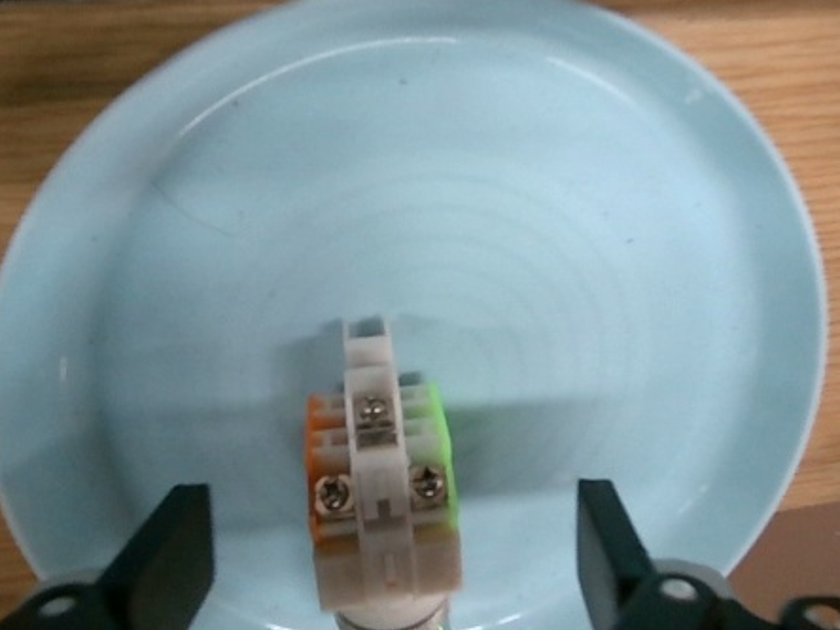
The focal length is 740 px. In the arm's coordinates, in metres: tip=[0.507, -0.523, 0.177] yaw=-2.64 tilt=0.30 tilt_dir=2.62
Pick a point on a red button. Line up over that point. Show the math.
Red button: at (377, 473)
Spot straight below the gripper: (397, 508)
Gap right in the image ≈ -0.005 m
Gap up in the image ≈ 0.021 m
Image right, in the arm's axes = (cos(yaw), sin(yaw)) = (cos(-2.64), sin(-2.64)) = (-0.877, -0.481)
Image up, in the arm's axes = (-sin(yaw), cos(yaw)) = (0.481, -0.877)
Move = gap right × image right + gap up × image up = -0.005 × (-0.877, -0.481) + 0.021 × (0.481, -0.877) = (0.014, -0.016) m
Target = tip + move = (0.507, -0.523) + (0.014, -0.016) = (0.521, -0.539) m
Length of the move = √(0.014² + (-0.016)²) = 0.021 m
Lined up already (within 0.02 m)? 0.021 ≥ 0.02, so no
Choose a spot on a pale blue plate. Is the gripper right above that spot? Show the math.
Pale blue plate: at (400, 188)
Spot straight below the gripper: (397, 508)
Gap right in the image ≈ 0.006 m
Gap up in the image ≈ 0.067 m
Image right, in the arm's axes = (cos(yaw), sin(yaw)) = (cos(-2.64), sin(-2.64)) = (-0.877, -0.481)
Image up, in the arm's axes = (-sin(yaw), cos(yaw)) = (0.481, -0.877)
Move = gap right × image right + gap up × image up = 0.006 × (-0.877, -0.481) + 0.067 × (0.481, -0.877) = (0.027, -0.062) m
Target = tip + move = (0.507, -0.523) + (0.027, -0.062) = (0.534, -0.585) m
Length of the move = √(0.027² + (-0.062)²) = 0.068 m
Lined up (within 0.02 m)? 0.068 ≥ 0.02, so no
